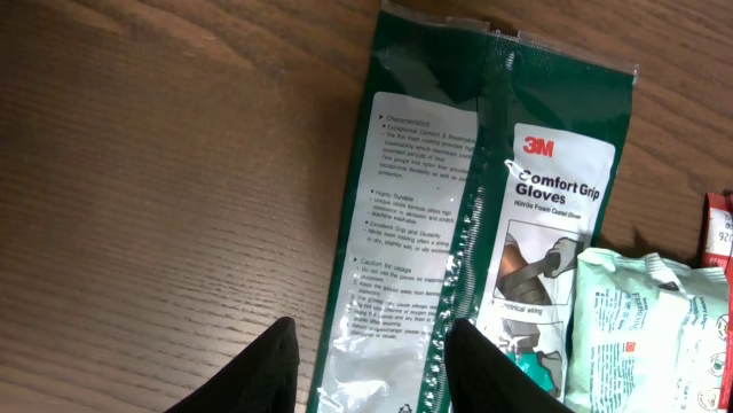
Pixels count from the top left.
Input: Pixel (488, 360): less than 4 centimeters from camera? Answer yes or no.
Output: no
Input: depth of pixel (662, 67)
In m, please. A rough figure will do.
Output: 0.20 meters from the camera.
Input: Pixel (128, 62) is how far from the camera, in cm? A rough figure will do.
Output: Maybe 17 centimeters.
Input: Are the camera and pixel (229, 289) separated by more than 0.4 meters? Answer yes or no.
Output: no
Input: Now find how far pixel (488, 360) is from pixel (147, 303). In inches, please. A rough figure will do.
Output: I get 7 inches.
